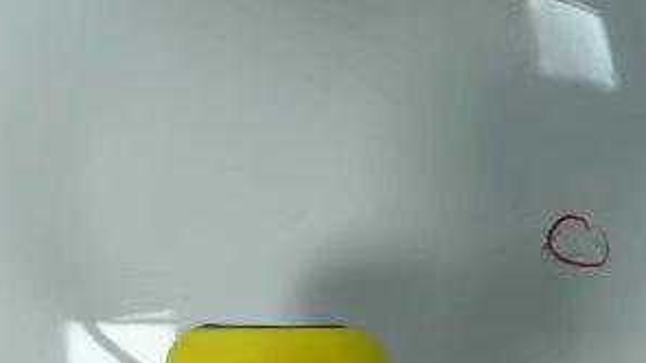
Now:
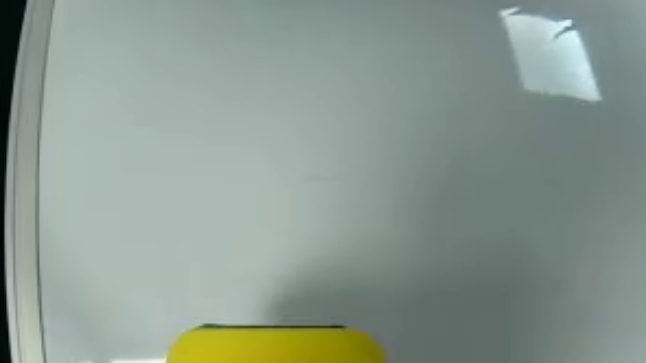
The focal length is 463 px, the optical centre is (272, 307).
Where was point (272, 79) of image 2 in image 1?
[65, 157]
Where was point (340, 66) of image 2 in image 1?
[125, 138]
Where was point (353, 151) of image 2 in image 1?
[124, 229]
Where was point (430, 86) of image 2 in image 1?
[211, 151]
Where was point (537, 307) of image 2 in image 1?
out of view
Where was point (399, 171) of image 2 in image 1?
[164, 249]
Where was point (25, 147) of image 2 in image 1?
out of view
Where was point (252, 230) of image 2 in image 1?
[41, 302]
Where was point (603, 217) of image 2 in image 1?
[415, 293]
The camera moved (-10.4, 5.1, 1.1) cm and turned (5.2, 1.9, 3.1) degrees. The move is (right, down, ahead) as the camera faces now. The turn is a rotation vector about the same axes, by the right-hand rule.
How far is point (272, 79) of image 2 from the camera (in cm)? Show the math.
In image 1: (65, 157)
Lens distortion: too large to triangulate
Depth ≈ 18.0 cm
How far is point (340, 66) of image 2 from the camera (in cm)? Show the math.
In image 1: (125, 138)
Lens distortion: too large to triangulate
Depth ≈ 18.0 cm
